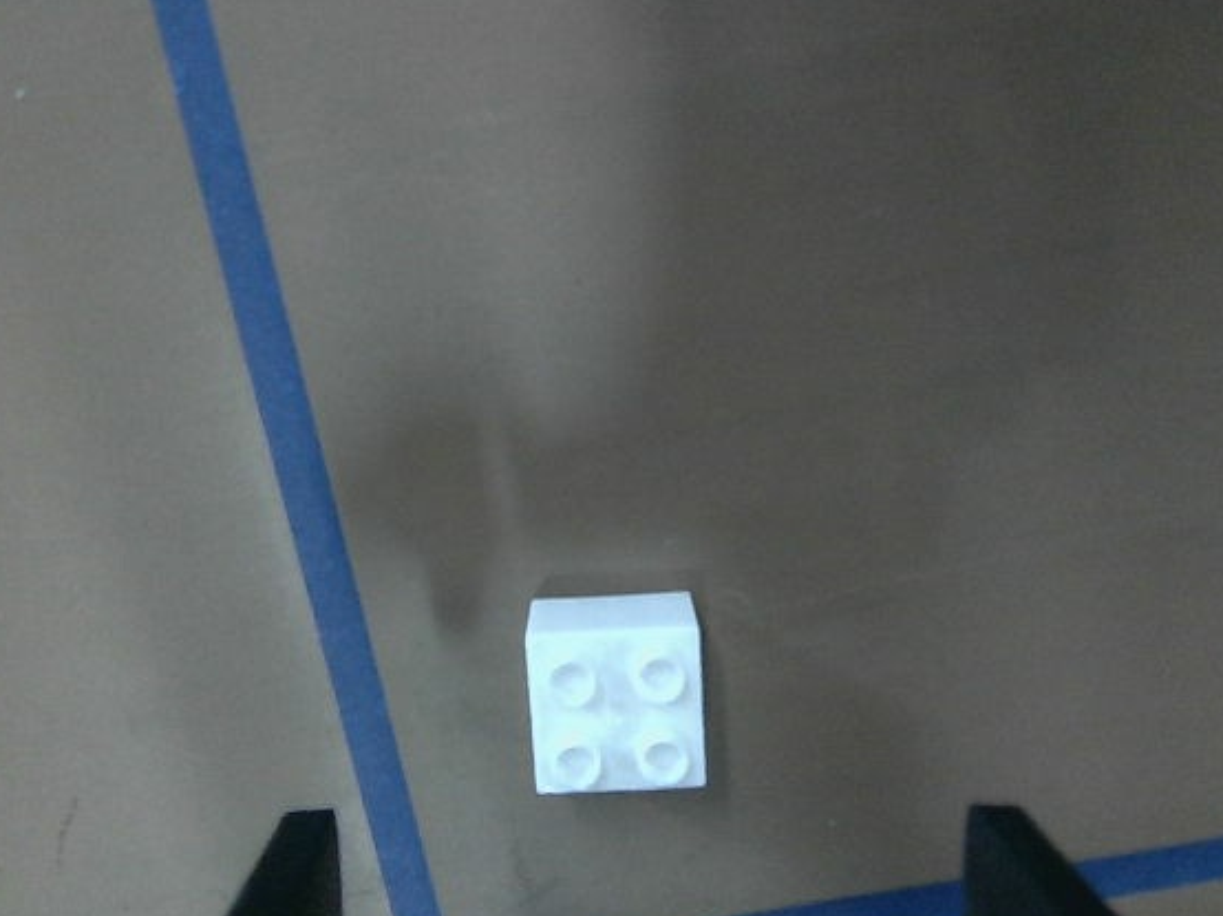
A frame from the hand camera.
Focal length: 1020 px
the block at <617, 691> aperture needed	0.03 m
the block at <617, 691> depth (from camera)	0.19 m
